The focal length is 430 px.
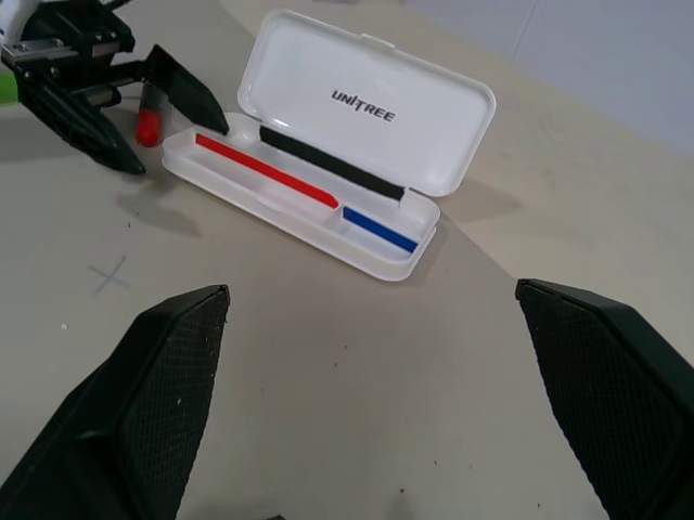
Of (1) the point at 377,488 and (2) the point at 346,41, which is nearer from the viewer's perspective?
(1) the point at 377,488

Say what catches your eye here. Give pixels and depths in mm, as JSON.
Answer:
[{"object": "red marker", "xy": [145, 117], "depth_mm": 302}]

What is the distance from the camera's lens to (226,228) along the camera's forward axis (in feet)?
0.856

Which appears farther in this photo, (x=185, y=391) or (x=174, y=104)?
(x=174, y=104)

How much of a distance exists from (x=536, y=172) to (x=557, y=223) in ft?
0.254

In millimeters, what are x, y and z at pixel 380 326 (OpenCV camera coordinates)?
(21, 36, 234)

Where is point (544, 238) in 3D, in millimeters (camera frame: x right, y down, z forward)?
(157, -16, 330)

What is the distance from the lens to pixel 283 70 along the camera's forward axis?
0.309m

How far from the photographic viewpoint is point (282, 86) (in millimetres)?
312

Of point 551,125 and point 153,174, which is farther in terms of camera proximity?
point 551,125

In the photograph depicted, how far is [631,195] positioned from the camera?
0.411 m

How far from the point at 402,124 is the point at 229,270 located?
15.3 centimetres

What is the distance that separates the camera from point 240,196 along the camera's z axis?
0.270m

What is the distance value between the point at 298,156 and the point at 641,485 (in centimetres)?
29.6

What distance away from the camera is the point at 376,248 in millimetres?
278

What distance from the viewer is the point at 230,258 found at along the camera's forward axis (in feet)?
0.805

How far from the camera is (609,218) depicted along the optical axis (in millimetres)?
372

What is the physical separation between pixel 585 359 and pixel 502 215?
11.15 inches
